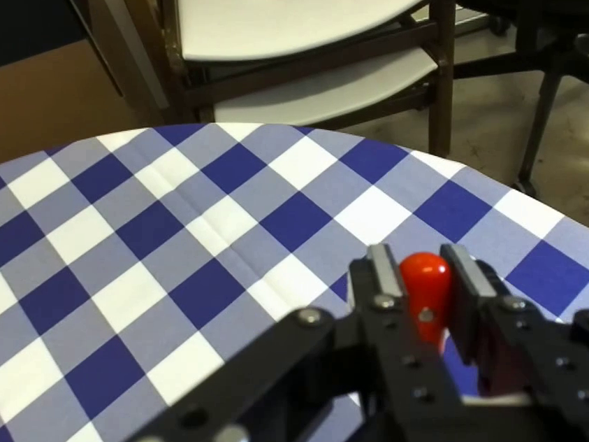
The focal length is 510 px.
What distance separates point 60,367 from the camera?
0.379 metres

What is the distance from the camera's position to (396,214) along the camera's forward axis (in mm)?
402

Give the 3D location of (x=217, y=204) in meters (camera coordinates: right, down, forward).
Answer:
(-0.065, -0.014, 0.443)

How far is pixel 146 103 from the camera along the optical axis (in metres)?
1.104

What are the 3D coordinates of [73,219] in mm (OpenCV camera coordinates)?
(-195, -1, 463)

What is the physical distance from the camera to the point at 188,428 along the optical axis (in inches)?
3.39

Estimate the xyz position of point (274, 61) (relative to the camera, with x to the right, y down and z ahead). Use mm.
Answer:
(-35, -284, 918)

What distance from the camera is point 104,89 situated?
1.072m

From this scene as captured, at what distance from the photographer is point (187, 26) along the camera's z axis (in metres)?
0.912

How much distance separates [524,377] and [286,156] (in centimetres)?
37.6

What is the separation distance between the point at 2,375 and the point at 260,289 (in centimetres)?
19.7

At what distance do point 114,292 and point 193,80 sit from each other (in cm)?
60.9

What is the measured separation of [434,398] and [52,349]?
0.369 m

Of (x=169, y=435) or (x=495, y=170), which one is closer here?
(x=169, y=435)

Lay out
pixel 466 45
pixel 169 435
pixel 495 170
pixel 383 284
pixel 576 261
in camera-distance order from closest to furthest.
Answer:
pixel 169 435
pixel 383 284
pixel 576 261
pixel 495 170
pixel 466 45

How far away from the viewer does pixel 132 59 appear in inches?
41.36

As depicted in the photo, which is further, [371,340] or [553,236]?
[553,236]

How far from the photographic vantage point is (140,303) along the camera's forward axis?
398 millimetres

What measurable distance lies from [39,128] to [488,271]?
1.147 meters

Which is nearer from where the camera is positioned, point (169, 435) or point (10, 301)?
point (169, 435)

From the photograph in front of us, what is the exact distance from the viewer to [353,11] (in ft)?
2.789

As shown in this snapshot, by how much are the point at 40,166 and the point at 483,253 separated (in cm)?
42.1

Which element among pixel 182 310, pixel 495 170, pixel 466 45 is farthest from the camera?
pixel 466 45
